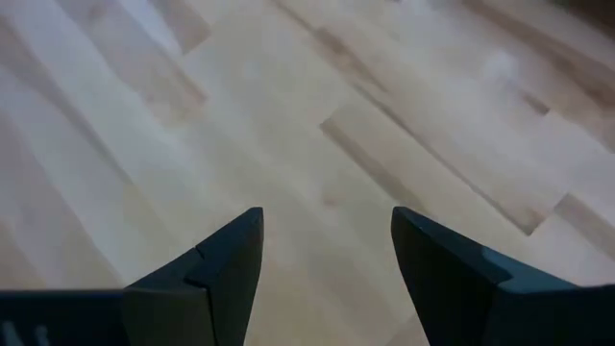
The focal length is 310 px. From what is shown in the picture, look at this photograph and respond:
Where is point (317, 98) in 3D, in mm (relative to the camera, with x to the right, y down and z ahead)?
(9, -58, 245)

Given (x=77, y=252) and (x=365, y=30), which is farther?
(x=365, y=30)

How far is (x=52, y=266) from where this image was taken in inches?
8.86

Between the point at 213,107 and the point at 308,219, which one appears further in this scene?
the point at 213,107

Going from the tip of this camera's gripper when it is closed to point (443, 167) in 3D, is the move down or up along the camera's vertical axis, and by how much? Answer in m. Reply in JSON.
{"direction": "up", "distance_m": 0.022}

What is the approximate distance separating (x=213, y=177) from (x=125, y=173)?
0.238ft

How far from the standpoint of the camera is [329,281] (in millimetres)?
206

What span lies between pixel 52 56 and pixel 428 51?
1.093 ft

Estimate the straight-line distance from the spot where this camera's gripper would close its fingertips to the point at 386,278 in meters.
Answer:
0.12

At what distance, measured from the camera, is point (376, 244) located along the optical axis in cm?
21.0

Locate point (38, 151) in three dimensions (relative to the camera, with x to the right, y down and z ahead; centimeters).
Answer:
(-22.1, -1.8, 25.4)

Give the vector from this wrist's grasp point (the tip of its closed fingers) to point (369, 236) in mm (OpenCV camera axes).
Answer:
(33, 25, 103)

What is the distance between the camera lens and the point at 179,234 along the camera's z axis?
224mm

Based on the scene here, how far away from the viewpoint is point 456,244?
0.07 metres

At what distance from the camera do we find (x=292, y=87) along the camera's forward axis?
24.9cm

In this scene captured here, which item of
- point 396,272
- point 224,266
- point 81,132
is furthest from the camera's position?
point 81,132

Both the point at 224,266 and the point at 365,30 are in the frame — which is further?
the point at 365,30

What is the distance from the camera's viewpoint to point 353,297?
20.2 cm

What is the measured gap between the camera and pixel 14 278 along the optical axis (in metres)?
0.23

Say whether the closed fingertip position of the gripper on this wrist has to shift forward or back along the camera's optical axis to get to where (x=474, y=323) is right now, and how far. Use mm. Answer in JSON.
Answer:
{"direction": "back", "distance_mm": 45}

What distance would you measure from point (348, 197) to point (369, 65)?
10.9cm

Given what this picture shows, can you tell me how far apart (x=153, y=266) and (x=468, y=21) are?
1.016 feet

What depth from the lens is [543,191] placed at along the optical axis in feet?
0.69

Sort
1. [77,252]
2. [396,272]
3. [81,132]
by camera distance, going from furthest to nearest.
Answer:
[81,132] > [77,252] > [396,272]

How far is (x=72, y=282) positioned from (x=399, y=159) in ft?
0.83

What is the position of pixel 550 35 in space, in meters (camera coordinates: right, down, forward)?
(0.193, -0.109, 0.242)

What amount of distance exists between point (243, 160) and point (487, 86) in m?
0.19
